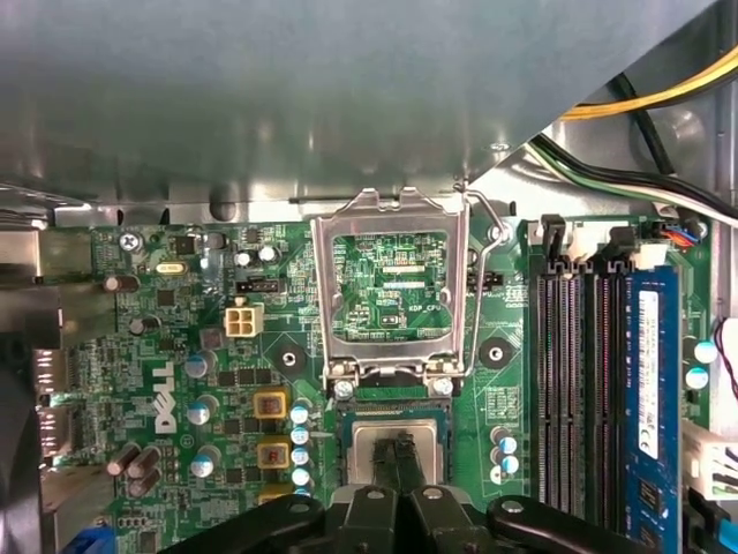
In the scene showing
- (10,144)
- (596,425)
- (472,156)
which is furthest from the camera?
(596,425)

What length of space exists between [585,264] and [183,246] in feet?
0.461

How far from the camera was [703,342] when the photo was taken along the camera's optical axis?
0.525 ft

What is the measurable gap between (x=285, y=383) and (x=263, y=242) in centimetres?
5.2

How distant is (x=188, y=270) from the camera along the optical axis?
0.543ft

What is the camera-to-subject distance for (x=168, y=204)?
0.172 metres

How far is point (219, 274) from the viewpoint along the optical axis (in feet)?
0.544

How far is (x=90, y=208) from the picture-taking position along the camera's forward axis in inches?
6.77

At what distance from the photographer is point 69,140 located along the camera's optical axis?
0.274ft

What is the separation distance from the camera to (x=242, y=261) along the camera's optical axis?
0.506ft

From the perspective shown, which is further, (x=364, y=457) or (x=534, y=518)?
(x=364, y=457)

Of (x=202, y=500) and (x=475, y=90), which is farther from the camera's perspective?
(x=202, y=500)

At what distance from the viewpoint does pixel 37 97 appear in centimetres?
6.3

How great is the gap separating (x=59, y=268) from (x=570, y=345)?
0.175 metres

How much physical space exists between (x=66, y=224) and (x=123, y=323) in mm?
45

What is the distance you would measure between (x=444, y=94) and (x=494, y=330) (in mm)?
117

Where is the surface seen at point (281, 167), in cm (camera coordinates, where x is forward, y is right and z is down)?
(11.3, -2.2, -2.8)

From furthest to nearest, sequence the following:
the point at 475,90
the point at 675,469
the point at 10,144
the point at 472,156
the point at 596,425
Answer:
the point at 596,425, the point at 675,469, the point at 472,156, the point at 10,144, the point at 475,90

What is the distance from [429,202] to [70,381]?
0.142 meters

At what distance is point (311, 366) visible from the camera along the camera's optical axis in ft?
0.550

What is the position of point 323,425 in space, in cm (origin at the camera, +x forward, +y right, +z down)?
(16.8, -1.7, 5.3)

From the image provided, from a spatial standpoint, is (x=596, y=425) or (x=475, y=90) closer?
(x=475, y=90)

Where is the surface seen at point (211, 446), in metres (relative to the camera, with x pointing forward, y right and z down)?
(0.168, -0.058, 0.060)
